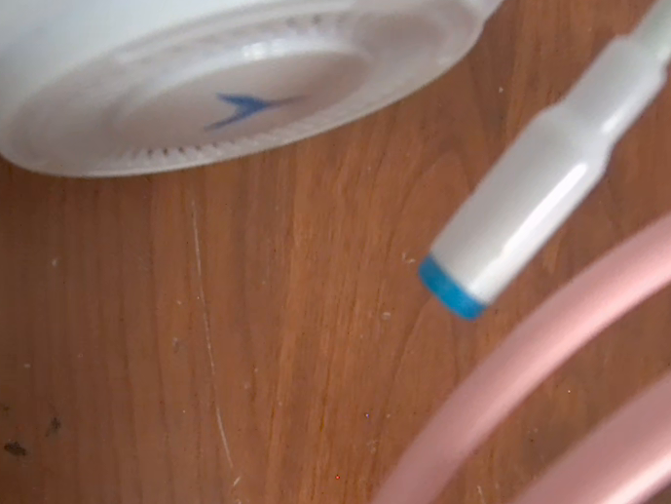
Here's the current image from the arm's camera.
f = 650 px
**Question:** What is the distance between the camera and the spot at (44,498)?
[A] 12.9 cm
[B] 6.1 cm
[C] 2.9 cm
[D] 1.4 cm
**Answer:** A

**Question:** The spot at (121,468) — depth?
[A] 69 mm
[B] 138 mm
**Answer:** B

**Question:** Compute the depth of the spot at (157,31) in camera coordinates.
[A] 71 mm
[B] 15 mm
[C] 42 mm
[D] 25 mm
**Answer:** A

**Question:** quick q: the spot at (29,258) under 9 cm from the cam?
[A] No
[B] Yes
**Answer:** A

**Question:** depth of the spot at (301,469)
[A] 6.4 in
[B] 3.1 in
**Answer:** A

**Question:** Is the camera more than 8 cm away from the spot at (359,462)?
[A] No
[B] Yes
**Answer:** B

